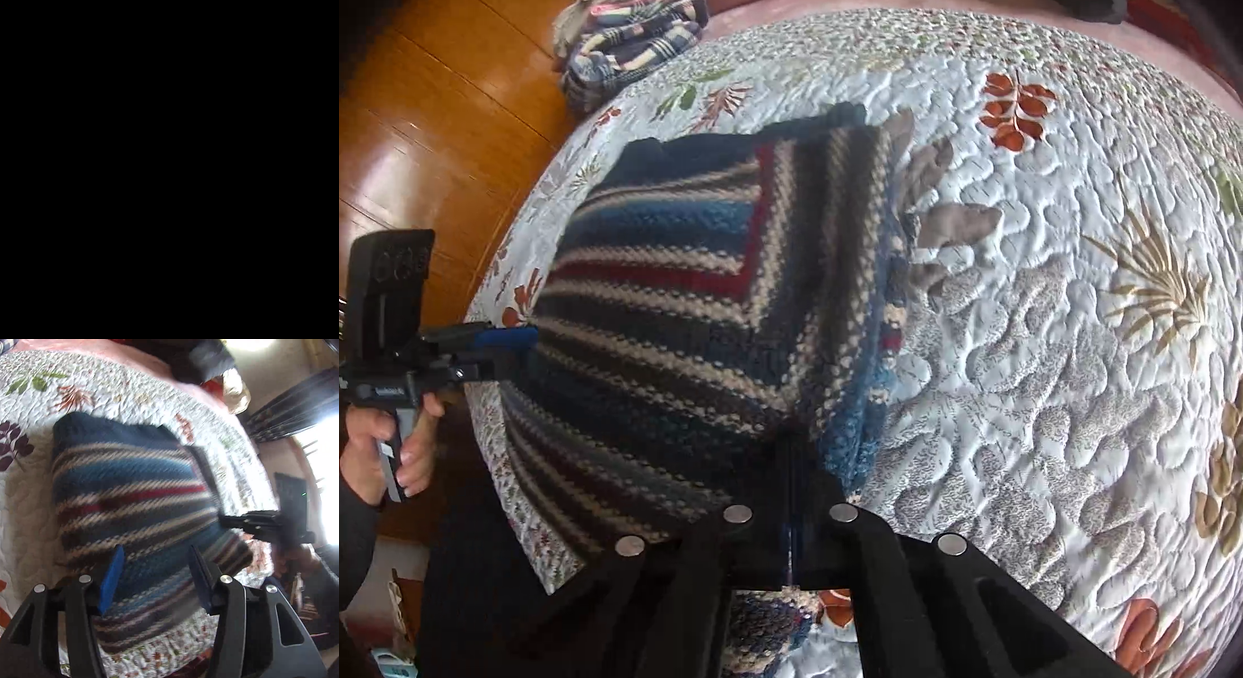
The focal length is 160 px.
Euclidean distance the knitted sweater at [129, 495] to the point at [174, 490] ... 0.06m.
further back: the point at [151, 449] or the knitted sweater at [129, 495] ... The point at [151, 449].
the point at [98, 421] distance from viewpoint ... 0.14m.
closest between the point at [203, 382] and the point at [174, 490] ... The point at [174, 490].
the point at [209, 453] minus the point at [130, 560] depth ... 0.25m.
